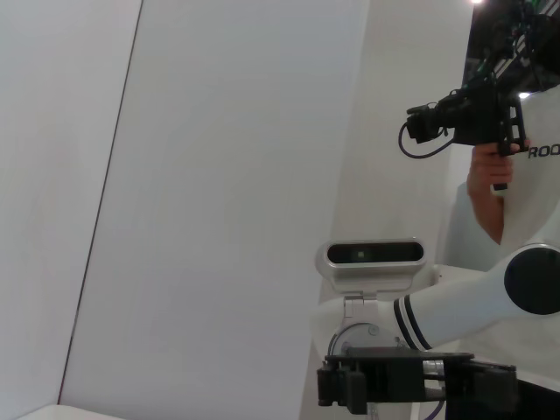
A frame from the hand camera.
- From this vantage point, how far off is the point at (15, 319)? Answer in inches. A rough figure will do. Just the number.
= 27
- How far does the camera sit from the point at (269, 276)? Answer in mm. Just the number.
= 823
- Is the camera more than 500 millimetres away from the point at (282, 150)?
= Yes
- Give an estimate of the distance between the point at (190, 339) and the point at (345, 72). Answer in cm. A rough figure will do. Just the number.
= 49
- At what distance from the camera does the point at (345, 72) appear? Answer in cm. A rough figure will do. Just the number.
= 88
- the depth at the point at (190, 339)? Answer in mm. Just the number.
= 816
